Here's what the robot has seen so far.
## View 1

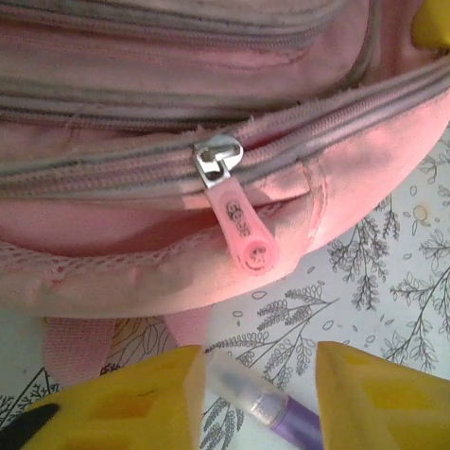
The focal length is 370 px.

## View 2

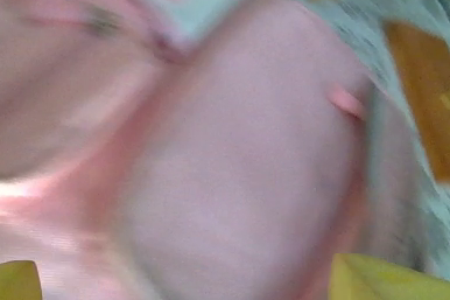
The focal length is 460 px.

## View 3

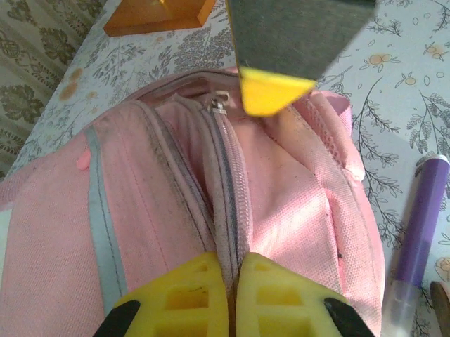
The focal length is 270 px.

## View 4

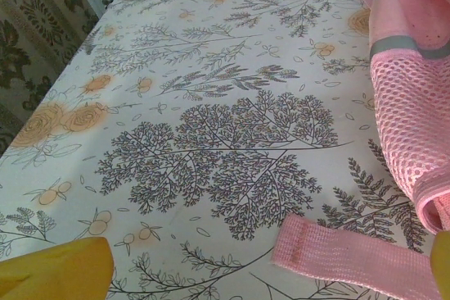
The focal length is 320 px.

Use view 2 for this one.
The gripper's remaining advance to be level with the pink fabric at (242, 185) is 113 millimetres.
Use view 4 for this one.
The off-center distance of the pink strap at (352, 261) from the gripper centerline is 39 millimetres right.
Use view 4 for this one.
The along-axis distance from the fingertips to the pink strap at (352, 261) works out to 38 millimetres.
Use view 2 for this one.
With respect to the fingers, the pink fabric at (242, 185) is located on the right.
